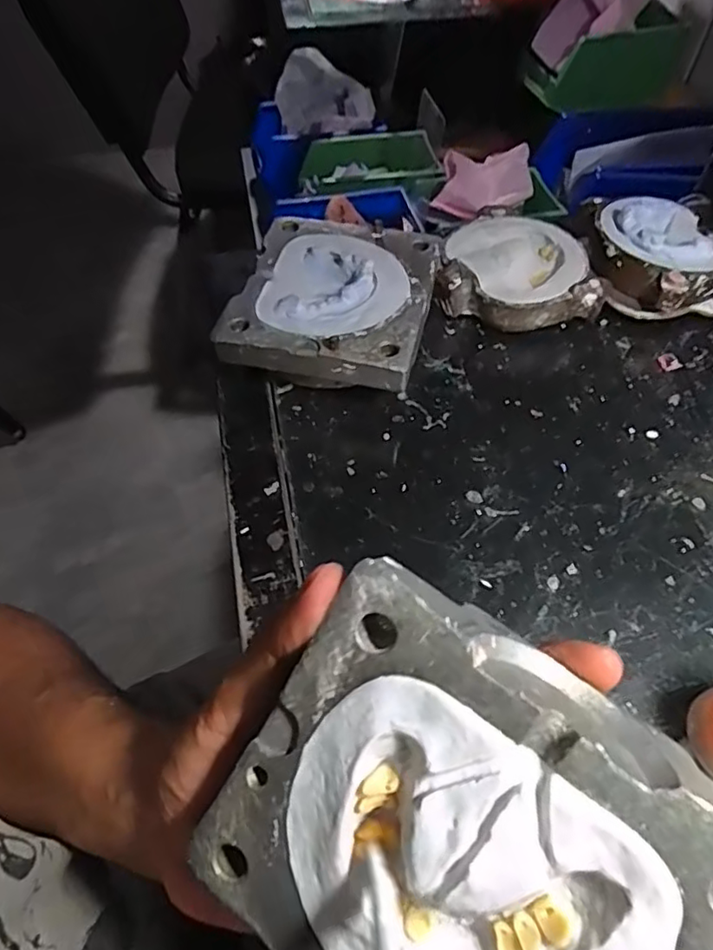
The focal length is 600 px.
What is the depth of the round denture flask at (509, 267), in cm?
41.4
